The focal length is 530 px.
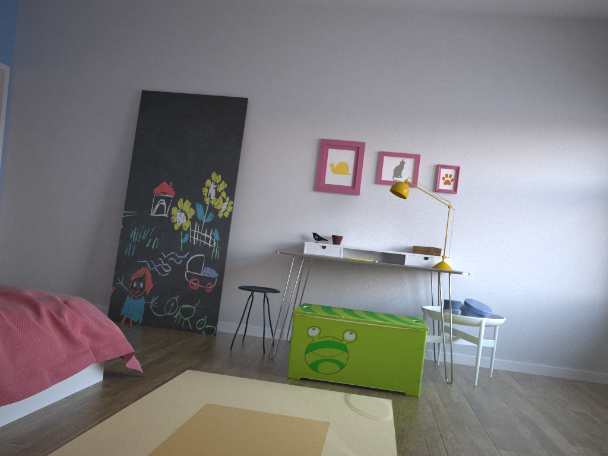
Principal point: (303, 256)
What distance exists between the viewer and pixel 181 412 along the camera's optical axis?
93.1 inches

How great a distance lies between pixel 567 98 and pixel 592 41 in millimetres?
477

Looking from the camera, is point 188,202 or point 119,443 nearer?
point 119,443

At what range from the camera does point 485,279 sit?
13.9 feet

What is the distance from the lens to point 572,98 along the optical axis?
4148 mm

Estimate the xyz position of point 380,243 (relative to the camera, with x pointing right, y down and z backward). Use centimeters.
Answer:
(64, -11, -436)

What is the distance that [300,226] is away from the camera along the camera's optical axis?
4449 mm

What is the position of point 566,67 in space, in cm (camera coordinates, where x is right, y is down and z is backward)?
(208, -150, -415)

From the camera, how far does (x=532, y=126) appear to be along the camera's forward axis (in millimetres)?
4192

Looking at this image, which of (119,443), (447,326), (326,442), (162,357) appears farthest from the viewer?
(447,326)

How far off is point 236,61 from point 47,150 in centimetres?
190

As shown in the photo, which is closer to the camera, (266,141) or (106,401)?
(106,401)

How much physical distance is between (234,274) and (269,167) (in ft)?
3.17

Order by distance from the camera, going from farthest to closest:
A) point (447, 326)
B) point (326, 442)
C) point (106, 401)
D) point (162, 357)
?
point (447, 326)
point (162, 357)
point (106, 401)
point (326, 442)

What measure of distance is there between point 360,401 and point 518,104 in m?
2.80

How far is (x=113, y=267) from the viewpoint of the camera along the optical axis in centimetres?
468

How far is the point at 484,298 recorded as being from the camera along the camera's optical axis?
4247 mm

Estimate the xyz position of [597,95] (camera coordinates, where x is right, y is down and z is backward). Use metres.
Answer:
(2.30, -1.26, -4.12)

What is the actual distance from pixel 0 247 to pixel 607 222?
522cm

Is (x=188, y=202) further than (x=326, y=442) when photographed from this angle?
Yes

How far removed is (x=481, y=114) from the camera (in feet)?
13.9

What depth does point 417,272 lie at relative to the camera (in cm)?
432

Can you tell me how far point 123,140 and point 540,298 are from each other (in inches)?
148
